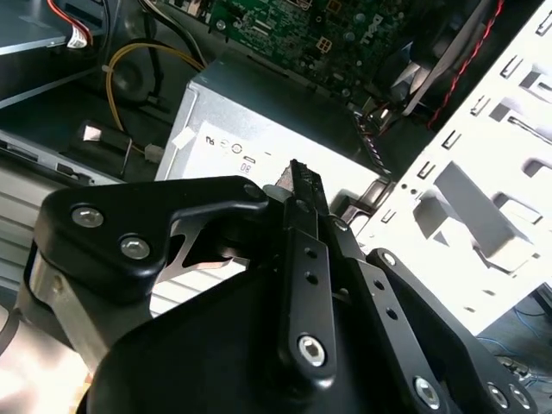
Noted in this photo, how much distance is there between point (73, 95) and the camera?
0.310 m

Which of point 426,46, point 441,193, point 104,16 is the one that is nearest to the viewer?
point 426,46

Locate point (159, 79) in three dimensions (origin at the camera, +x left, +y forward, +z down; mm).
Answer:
(115, 339, -124)

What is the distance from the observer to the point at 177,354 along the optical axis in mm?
61

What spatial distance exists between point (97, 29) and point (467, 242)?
1.553 ft

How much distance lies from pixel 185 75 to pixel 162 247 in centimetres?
30.0

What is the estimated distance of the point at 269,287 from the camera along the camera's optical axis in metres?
0.086

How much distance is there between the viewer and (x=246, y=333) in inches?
2.81

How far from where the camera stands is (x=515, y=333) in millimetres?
1695

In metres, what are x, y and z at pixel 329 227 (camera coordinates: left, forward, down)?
(-0.020, 0.124, 0.008)

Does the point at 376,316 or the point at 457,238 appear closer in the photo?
the point at 376,316

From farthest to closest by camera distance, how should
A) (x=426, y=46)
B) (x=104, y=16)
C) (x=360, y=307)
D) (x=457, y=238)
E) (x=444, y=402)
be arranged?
(x=457, y=238), (x=104, y=16), (x=426, y=46), (x=360, y=307), (x=444, y=402)

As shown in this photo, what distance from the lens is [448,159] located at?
0.647 feet

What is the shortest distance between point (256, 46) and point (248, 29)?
0.050 feet

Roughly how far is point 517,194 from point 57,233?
0.458 m

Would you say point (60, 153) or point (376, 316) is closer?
point (376, 316)

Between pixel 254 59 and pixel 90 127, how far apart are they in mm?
170

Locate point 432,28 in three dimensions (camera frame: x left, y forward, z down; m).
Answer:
(-0.097, 0.208, -0.108)

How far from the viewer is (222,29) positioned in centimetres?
30.7

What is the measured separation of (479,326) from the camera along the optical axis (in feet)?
1.720

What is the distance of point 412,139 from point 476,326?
440mm

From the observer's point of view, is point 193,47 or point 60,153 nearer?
point 60,153

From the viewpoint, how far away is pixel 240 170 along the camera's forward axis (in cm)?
22.2
